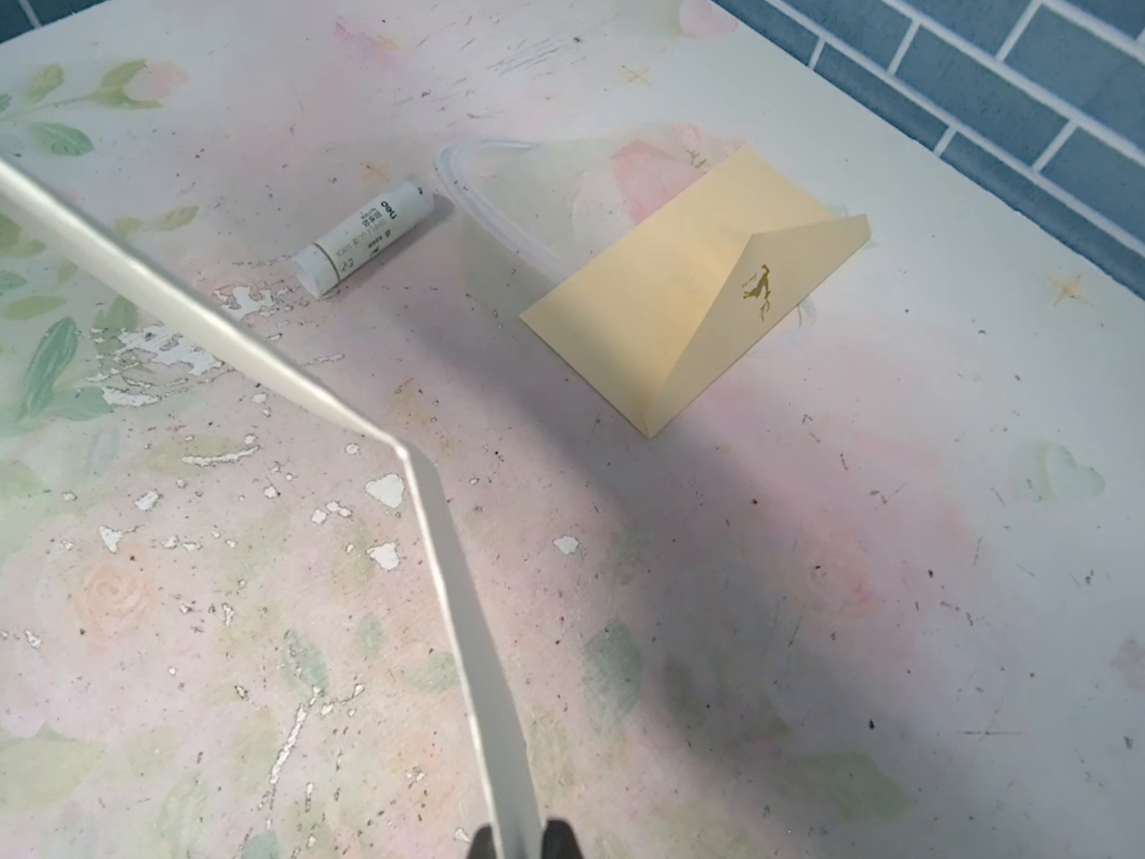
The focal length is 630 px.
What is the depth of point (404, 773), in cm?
28.6
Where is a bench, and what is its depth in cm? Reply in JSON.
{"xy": [865, 687], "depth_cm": 30.8}
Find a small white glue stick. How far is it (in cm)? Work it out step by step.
Position in the image: (368, 236)
Endpoints: (301, 283), (424, 187)
Apparent span = √((424 - 301)² + (283 - 187)²) = 156 px
True span ≈ 10.0 cm
Distance = focal length · true span / apparent span = 630 · 10.0 / 156 = 40.4 cm
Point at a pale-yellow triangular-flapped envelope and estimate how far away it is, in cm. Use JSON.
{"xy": [661, 320], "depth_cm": 39.4}
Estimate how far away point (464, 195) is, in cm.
43.2
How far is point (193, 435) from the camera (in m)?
0.352
